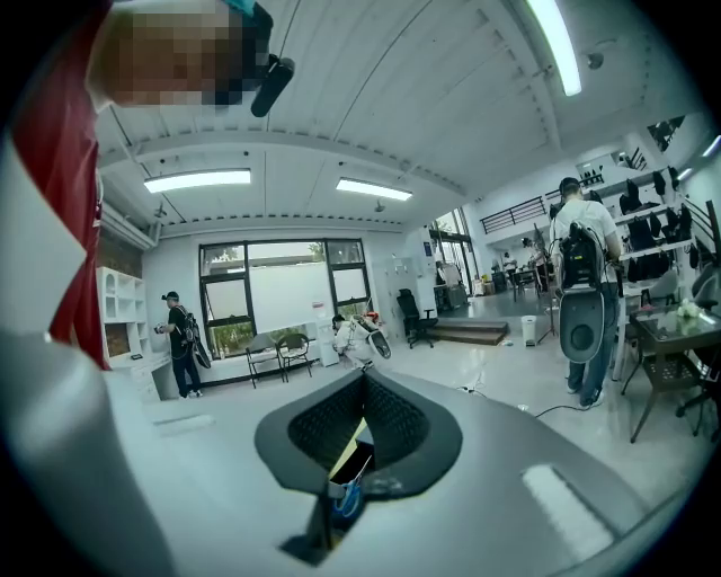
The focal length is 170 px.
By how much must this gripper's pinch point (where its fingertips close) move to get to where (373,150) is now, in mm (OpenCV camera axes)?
(146, -1669, 1596)

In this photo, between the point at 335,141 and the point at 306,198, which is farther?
the point at 306,198

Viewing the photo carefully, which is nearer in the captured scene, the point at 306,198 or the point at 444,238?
the point at 306,198

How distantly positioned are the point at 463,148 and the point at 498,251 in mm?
4012

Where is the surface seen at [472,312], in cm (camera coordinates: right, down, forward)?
(246.5, 59.1, 336.8)

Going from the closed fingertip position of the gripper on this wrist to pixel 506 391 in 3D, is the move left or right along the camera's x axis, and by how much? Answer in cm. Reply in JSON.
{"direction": "right", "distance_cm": 133.9}

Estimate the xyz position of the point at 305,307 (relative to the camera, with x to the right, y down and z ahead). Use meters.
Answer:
(-1.118, 0.418, 3.285)

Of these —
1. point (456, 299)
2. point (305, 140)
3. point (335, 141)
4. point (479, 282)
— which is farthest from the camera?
point (479, 282)

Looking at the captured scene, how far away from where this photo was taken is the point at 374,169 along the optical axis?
2063 millimetres

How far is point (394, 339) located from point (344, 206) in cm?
273.9

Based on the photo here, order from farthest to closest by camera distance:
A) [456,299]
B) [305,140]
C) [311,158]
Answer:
1. [456,299]
2. [311,158]
3. [305,140]

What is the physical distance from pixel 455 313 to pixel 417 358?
6.256ft

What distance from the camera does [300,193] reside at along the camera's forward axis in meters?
2.32

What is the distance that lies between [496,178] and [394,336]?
345.1 centimetres

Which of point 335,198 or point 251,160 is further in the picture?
point 335,198

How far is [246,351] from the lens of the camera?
2.22 meters

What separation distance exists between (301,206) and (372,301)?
2.43m

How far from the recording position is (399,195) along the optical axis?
2.22 m

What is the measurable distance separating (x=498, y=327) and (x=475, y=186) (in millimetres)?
2469

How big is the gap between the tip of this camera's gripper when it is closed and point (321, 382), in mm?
2417

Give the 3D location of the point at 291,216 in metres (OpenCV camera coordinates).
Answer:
(-1.339, -1.317, 2.959)

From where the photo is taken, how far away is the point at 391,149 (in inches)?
67.23

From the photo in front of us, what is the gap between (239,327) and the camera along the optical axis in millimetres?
2709

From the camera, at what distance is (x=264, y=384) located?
213.2 cm

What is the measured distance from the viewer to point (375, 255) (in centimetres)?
387.4

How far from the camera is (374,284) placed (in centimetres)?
370.4

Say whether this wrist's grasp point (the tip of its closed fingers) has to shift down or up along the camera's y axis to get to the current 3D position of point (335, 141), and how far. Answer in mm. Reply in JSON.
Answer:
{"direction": "up", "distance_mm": 1613}
